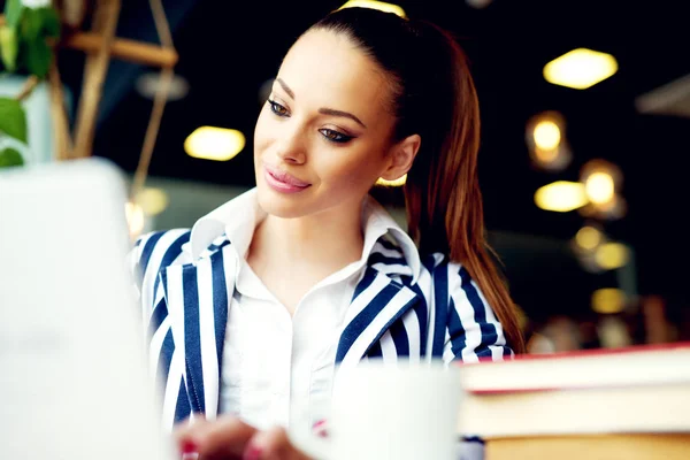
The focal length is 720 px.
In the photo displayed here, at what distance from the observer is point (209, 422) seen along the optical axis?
0.50 meters

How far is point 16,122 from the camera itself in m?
1.38

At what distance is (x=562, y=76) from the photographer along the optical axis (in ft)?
14.9

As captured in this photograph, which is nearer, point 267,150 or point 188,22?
point 267,150

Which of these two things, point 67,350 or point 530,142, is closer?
point 67,350

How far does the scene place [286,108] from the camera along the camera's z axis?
1187 mm

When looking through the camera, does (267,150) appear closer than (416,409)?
No

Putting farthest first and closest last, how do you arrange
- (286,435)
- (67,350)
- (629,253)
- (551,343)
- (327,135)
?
(629,253), (551,343), (327,135), (286,435), (67,350)

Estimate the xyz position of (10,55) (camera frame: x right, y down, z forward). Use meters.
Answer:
(-0.73, -0.38, 1.57)

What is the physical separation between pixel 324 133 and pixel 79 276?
83cm

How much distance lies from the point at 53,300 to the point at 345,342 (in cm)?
83

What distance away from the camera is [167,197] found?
22.4 ft

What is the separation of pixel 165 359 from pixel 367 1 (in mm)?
2483

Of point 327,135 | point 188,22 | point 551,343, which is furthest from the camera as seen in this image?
point 551,343

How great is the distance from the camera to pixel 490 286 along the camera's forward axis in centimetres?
127

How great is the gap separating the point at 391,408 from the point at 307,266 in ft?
2.84

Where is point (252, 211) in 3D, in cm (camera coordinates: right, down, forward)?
(-17, -4, 135)

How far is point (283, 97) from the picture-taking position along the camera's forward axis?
1.18 metres

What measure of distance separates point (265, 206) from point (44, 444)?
0.84 m

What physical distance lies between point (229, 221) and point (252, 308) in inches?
6.9

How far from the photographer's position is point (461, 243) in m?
1.36

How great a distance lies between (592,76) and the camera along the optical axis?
14.9 feet

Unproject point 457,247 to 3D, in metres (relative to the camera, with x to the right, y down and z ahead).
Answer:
(0.21, 0.03, 1.35)
